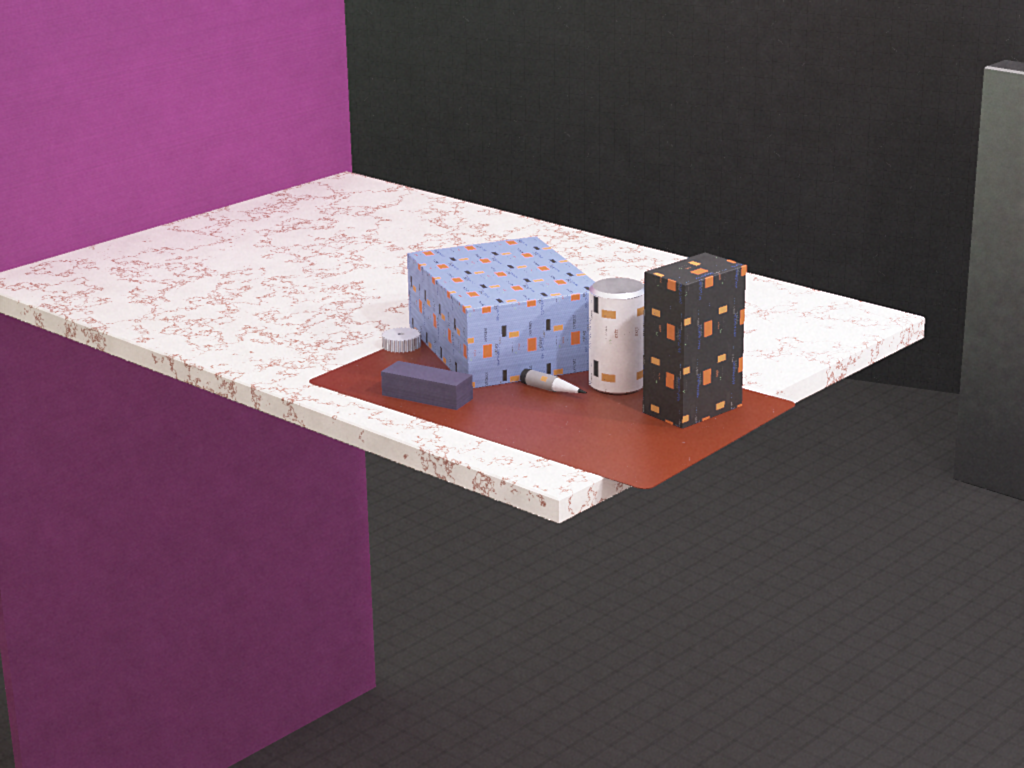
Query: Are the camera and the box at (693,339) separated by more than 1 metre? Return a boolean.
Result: True
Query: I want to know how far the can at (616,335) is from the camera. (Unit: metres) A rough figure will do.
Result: I'd estimate 2.2 metres.
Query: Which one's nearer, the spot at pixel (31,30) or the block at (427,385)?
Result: The block at (427,385) sits closer.
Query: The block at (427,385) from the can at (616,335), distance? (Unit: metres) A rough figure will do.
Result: Approximately 0.2 metres.
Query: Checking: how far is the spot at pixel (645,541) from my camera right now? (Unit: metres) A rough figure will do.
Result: 4.0 metres from the camera.
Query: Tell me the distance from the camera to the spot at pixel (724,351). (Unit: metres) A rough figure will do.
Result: Roughly 2.2 metres from the viewpoint.
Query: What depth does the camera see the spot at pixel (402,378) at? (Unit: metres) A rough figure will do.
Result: The camera is 2.2 metres from the spot at pixel (402,378).
